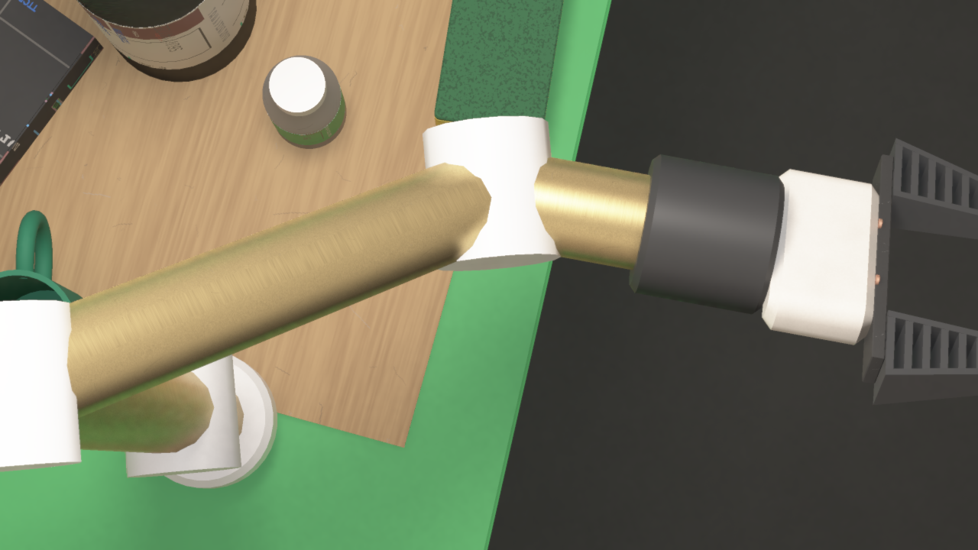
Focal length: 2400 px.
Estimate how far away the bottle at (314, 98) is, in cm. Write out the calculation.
Actual size ≈ 4.2 cm
Endpoints: (269, 116), (340, 88)
Size in pixels = √((340 − 269)² + (116 − 88)²) = 76 px
Distance from the camera = focal length × actual size / size in pixels = 2400 × 4.2 / 76 = 132.6 cm
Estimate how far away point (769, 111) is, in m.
2.16
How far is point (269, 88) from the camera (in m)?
1.30
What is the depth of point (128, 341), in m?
0.95
